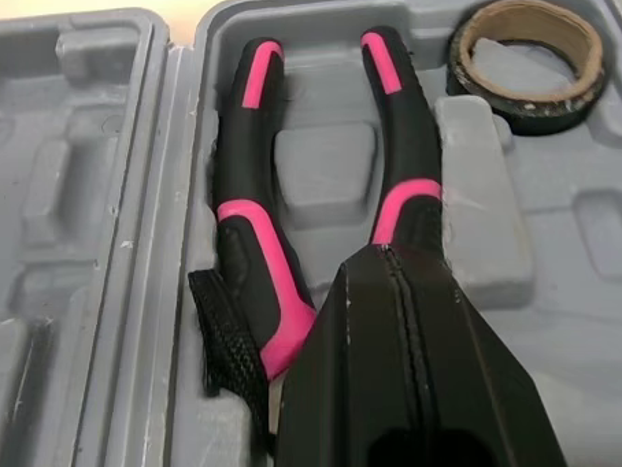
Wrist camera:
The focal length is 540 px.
Question: How far back from the lens is the spot at pixel (233,355) in inches? Just the number.
Answer: 3.9

Question: Am I right that the pliers at (250,162) is closer to the camera than the spot at pixel (408,293), or not? (yes/no)
Answer: no

Question: How far away does the spot at pixel (444,312) sit from the point where this was shot in inches? Just the number.
Answer: 2.6

Question: camera to the tape roll at (529,58) distance pls
I need it in inches. Just the number.
Answer: 5.7

